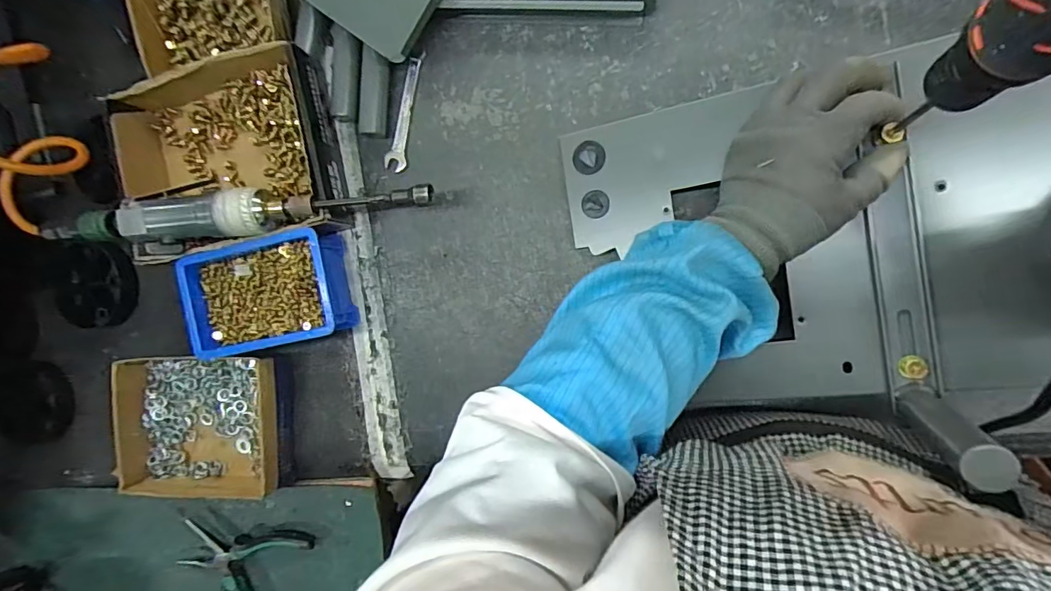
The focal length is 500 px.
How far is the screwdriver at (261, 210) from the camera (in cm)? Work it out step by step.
Edges: (69, 220), (431, 202)
True size parallel to the image plane ~ 32.1 cm
Size in the image = sqrt((431 - 69)**2 + (220 - 202)**2) = 362 px
Distance = focal length * true size / size in the image = 500 * 32.1 / 362 = 44.3 cm
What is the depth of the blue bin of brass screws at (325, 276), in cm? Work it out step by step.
Edges: (181, 310), (346, 274)
True size parallel to the image plane ~ 16.1 cm
Size in the image = sqrt((346 - 181)**2 + (310 - 274)**2) = 169 px
Distance = focal length * true size / size in the image = 500 * 16.1 / 169 = 47.6 cm
